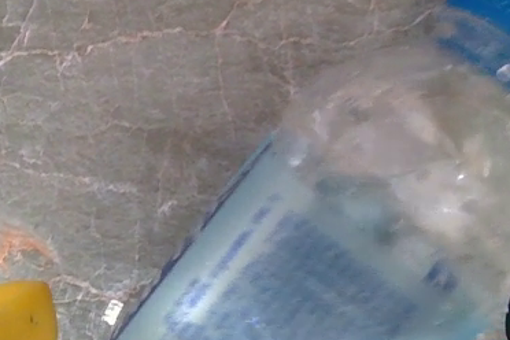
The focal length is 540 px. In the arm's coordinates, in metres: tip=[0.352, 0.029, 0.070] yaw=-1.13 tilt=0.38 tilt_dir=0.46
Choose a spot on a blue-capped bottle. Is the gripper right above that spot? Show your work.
Blue-capped bottle: pixel (254, 326)
Going straight down, the gripper lands at: (272, 298)
Error right in the image ≈ -0.003 m
Error up in the image ≈ -0.005 m
Image right, in the arm's axes = (cos(yaw), sin(yaw)) = (cos(-1.13), sin(-1.13)) = (0.427, -0.904)
Image up, in the arm's axes = (-sin(yaw), cos(yaw)) = (0.904, 0.427)
Move = error right * image right + error up * image up = -0.003 * (0.427, -0.904) + (-0.005) * (0.904, 0.427) = (-0.006, 0.001) m
Target = tip + move = (0.352, 0.029) + (-0.006, 0.001) = (0.346, 0.030) m
Length of the move = sqrt((-0.006)^2 + 0.001^2) = 0.006 m
Lined up (within 0.02 m)? 0.006 < 0.02, so yes
